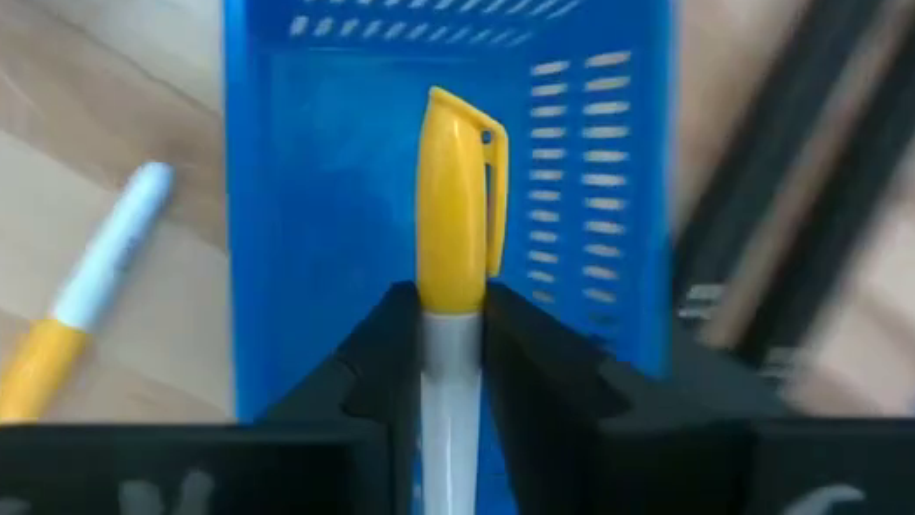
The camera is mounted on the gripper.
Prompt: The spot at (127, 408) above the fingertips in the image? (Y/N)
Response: N

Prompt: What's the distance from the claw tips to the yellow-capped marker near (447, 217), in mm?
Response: about 21 mm

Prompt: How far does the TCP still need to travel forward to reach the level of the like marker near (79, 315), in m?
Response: about 0.045 m

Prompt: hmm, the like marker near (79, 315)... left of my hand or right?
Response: left

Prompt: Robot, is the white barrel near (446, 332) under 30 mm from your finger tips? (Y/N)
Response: Y

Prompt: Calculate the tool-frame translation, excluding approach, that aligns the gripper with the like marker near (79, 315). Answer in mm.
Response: left 102 mm, down 31 mm

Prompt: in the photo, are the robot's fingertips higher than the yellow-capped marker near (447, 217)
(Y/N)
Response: N

